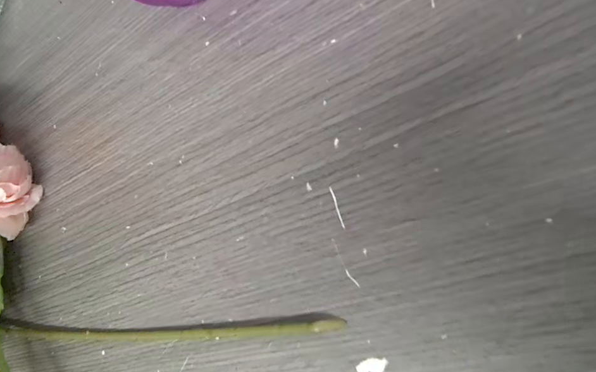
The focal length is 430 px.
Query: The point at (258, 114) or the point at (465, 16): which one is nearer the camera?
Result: The point at (465, 16).
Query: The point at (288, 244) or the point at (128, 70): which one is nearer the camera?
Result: The point at (288, 244).
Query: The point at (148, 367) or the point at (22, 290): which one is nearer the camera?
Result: The point at (148, 367).
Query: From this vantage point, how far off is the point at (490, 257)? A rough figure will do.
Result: 140 mm.
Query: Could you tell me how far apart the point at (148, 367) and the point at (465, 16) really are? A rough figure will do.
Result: 219 mm.
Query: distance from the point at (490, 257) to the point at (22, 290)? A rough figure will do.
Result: 315 mm.
